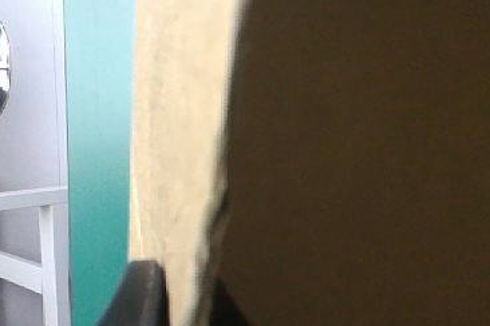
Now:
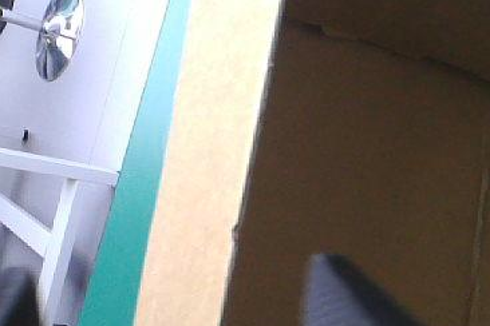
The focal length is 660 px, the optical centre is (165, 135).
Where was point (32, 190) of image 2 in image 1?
[11, 230]
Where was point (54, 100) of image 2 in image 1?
[5, 135]
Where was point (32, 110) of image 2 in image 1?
out of view
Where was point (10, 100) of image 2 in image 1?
out of view
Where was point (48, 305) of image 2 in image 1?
out of view
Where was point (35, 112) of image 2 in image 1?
out of view
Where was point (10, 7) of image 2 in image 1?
out of view
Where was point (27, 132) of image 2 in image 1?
out of view
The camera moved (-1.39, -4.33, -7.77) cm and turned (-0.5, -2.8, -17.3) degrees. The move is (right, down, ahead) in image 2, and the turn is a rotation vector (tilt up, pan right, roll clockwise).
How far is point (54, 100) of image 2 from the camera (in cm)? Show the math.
Same point in image 1: (5, 135)
Lens distortion: small
Without the rotation = (5, 135) rotated by (0.5, 2.8, 17.3) degrees = (46, 87)
Shift in y = 87 - 100 = -13 px
Pixels from centre = 87 - 135 = -48 px
Depth = (focal length * move down - pixels from centre * move ahead) / shift = (660 * (-4.33) - (-48) * (-7.77)) / (-13) = (-2857.8 - 372.96) / (-13) = -3230.76 / (-13) = 248.5 cm
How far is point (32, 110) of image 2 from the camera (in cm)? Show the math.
Same point in image 1: out of view, so can't triangulate
Depth by eye ~ 267.7 cm
